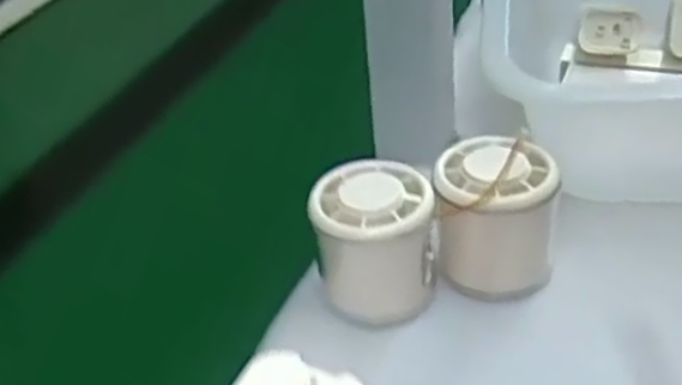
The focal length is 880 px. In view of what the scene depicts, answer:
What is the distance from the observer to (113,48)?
3.353 ft

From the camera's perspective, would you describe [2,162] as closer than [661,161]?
No

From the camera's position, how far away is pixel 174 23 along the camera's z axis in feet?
3.70

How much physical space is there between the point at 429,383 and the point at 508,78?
0.15 metres

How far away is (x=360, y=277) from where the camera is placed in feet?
1.35

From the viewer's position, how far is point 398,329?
41.3cm

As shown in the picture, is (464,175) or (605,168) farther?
(605,168)

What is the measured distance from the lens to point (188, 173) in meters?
0.89

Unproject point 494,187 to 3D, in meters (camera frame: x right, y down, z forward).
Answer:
(0.069, -0.002, 0.395)

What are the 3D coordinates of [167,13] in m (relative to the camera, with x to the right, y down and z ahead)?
(-0.221, -0.227, 1.106)

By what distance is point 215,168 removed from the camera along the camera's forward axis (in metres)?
0.90

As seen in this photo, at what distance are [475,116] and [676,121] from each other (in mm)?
148

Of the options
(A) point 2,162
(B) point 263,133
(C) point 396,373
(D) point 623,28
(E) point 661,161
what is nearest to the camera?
(C) point 396,373

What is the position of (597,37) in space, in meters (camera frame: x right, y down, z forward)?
(0.152, -0.092, 0.524)

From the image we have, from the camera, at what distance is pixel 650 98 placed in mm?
399

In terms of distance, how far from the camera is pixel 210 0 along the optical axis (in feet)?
3.84

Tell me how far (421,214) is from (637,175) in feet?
0.42

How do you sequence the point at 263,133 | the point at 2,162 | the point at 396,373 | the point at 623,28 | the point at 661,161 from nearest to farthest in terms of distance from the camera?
the point at 396,373
the point at 661,161
the point at 623,28
the point at 2,162
the point at 263,133

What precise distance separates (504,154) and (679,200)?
115mm

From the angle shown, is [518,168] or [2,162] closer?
[518,168]

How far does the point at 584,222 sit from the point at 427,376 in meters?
0.13

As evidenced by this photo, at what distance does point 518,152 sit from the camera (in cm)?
41.3
